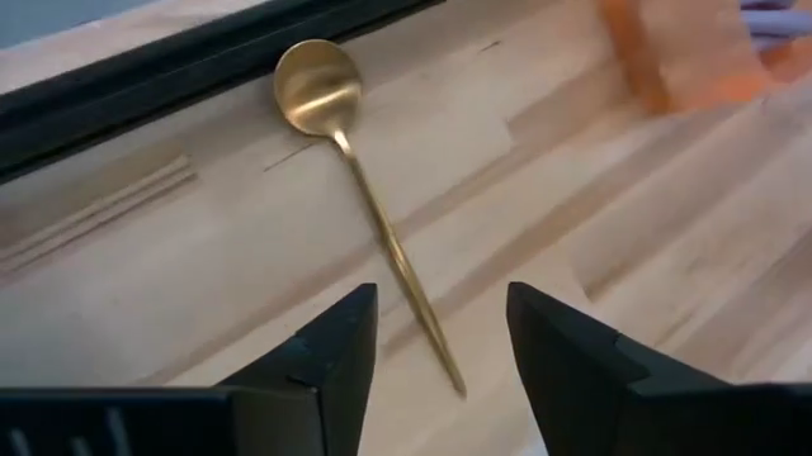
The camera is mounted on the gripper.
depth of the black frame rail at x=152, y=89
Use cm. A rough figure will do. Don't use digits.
Fifteen centimetres.
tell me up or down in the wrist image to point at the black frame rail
Up.
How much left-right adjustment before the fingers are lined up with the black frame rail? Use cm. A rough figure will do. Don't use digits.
Left by eleven centimetres.
